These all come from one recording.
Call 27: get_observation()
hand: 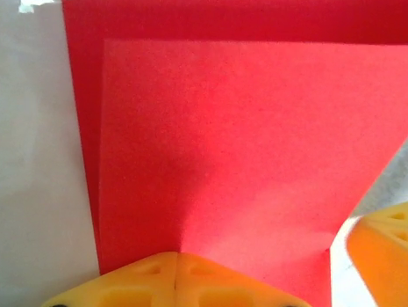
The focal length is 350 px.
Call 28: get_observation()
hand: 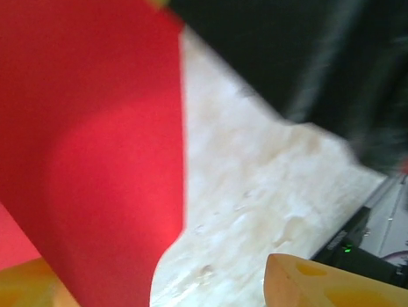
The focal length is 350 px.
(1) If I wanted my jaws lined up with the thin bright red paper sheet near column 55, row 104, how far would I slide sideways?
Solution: left by 3.7 centimeters
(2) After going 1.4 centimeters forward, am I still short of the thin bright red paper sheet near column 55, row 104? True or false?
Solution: true
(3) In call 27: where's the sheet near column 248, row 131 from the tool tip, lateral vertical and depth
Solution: right by 1.7 centimeters, up by 3.9 centimeters, forward by 0.4 centimeters
